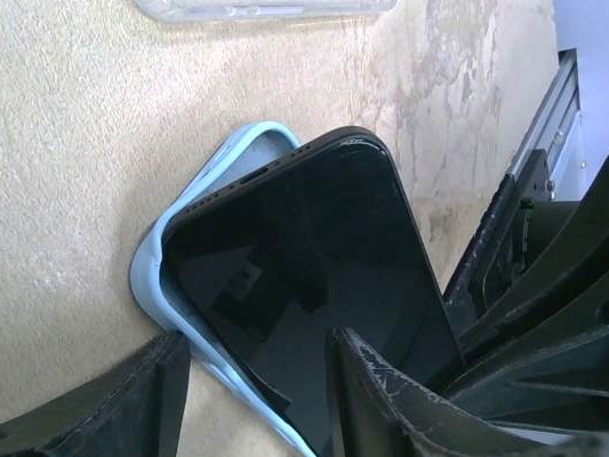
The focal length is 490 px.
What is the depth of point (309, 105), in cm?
19.8
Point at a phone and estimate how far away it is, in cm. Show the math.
Position in the image: (295, 258)
Endpoints: (233, 357), (414, 222)
Apparent size = √((414 − 233)² + (357 − 222)²) = 226 px
True size ≈ 7.1 cm
Distance from the camera = focal length × true size / apparent size = 490 × 7.1 / 226 = 15.4 cm
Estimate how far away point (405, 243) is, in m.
0.157
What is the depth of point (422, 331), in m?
0.177
